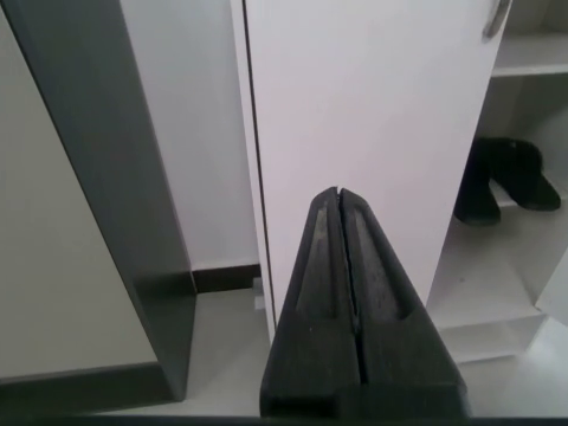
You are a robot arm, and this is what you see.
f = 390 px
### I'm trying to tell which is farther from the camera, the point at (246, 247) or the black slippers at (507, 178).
The point at (246, 247), it's more distant.

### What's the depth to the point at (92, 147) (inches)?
Depth: 16.9 inches.

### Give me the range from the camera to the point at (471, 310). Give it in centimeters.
Maybe 67.8 centimeters.

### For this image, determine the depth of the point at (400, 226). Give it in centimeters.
The camera is 49.2 centimeters from the point at (400, 226).

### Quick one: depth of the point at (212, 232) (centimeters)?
Roughly 82.3 centimeters from the viewpoint.

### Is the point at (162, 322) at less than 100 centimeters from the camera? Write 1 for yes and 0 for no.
1

